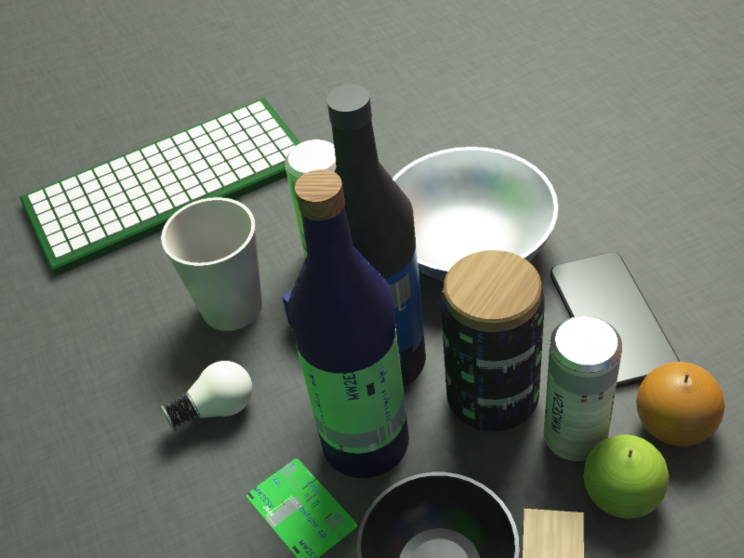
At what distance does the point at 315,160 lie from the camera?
887 mm

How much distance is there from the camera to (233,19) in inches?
50.92

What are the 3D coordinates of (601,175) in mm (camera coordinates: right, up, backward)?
(243, 110, -1031)

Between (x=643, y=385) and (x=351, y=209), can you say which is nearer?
(x=351, y=209)

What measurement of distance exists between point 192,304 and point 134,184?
184mm

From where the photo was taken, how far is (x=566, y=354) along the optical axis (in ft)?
2.355

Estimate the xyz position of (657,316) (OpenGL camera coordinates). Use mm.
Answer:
(264, -35, -901)

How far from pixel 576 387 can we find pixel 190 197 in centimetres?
50.3

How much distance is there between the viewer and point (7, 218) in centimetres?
107.5

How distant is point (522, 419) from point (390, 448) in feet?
0.388

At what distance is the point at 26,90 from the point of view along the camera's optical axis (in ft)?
4.037

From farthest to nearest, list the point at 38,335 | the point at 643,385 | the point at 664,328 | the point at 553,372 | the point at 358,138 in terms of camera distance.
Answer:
the point at 38,335, the point at 664,328, the point at 643,385, the point at 553,372, the point at 358,138

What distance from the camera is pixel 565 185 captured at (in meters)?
1.026

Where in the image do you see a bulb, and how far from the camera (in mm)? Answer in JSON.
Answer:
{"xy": [212, 394], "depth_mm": 840}

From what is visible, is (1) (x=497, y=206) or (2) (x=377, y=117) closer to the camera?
(1) (x=497, y=206)

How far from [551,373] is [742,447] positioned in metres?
0.191

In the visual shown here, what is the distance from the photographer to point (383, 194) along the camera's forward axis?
723mm

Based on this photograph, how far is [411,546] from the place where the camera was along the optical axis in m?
0.768

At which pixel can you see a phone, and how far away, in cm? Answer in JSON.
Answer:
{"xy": [619, 307], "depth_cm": 90.2}
